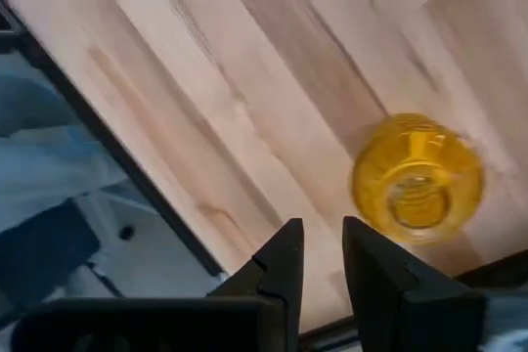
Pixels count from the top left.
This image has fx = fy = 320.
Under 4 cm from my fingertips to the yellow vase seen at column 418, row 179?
no
